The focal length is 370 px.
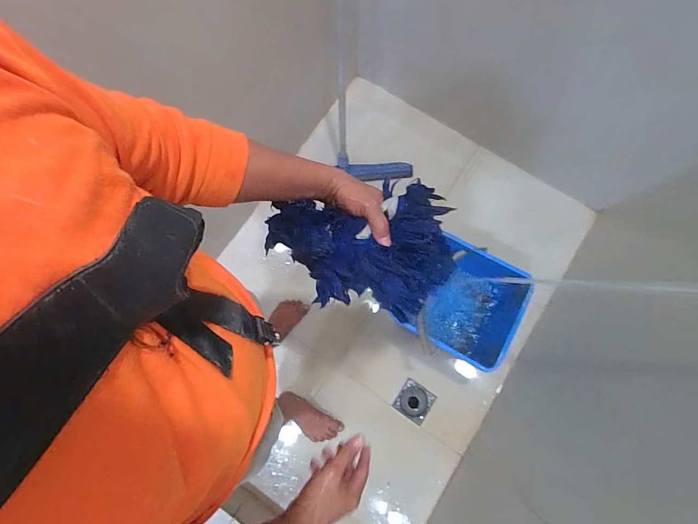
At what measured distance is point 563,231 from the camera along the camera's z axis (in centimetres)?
132.8

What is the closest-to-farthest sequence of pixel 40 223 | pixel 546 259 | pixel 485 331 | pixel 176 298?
pixel 40 223
pixel 176 298
pixel 485 331
pixel 546 259

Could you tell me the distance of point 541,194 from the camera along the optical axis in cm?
138.7

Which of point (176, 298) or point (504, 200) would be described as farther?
point (504, 200)

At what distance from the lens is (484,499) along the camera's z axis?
113.8cm

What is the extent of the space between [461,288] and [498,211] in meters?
0.377

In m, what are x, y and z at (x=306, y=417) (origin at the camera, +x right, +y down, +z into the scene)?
(-0.143, 0.519, 1.241)

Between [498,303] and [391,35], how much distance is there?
3.166ft

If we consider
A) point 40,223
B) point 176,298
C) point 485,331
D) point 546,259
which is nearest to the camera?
point 40,223

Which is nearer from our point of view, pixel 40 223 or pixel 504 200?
pixel 40 223

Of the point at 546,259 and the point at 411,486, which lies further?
the point at 546,259

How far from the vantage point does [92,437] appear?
0.211m

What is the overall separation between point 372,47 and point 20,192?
136.8 cm

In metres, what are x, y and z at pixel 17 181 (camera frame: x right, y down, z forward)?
(-0.170, -0.041, 0.185)

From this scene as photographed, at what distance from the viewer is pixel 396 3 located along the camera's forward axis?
44.99 inches

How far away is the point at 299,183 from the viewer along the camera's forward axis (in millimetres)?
505

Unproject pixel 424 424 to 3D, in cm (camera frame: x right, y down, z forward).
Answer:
(25.3, 54.4, 125.7)

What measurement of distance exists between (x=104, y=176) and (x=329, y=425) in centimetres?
118.6

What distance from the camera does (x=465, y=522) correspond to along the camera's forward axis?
113.6 cm

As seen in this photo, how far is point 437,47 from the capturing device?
123.0 centimetres

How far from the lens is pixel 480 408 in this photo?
4.046 ft

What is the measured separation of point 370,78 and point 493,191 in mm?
652

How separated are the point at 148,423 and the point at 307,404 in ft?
3.582
